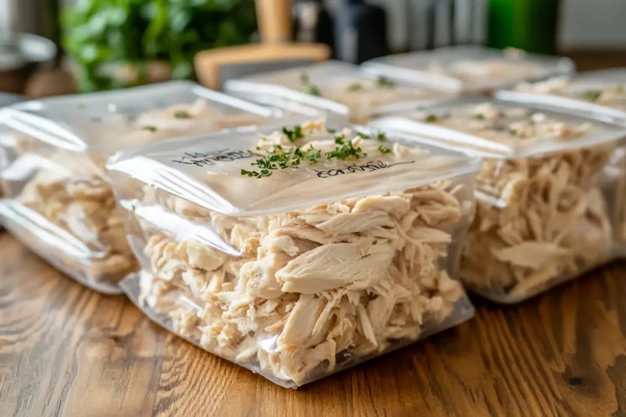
Seen from the camera, the stacked food bag near (296, 243) lies at a depth of fifty-four centimetres.
The real width of the stacked food bag near (296, 243) is roughly fourteen centimetres.
